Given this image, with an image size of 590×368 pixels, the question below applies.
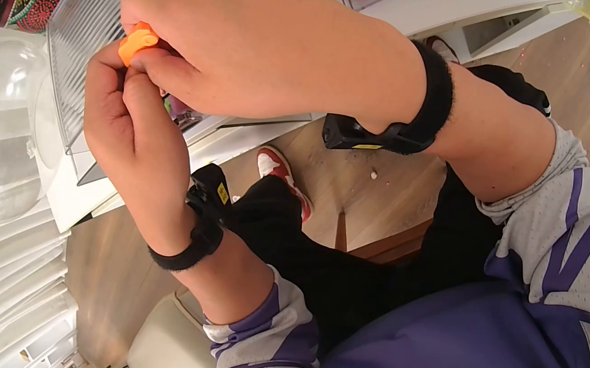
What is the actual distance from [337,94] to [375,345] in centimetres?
30.2

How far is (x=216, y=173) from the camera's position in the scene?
0.275 metres

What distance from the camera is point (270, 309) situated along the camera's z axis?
322 mm

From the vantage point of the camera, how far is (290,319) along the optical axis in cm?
32.9

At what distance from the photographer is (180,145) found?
0.186 metres

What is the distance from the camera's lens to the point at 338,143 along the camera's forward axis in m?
0.204

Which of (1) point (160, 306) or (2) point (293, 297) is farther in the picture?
(1) point (160, 306)

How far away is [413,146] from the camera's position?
0.163m

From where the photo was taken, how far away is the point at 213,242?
0.828ft

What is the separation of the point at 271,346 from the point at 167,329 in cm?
79.1

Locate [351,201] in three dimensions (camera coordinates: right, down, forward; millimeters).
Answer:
(209, 65, 1012)

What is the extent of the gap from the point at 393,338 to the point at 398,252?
29.0 cm

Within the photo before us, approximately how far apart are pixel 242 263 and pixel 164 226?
0.406 ft

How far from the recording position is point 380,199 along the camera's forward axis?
0.972m

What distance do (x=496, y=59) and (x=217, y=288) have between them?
111.1 cm

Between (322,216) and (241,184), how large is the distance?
350mm

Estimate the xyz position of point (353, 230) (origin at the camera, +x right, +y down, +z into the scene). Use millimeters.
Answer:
(221, 178, 1028)

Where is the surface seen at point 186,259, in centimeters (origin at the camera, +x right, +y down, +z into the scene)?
(-9.7, 6.7, 22.8)

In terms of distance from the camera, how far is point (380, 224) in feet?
3.245
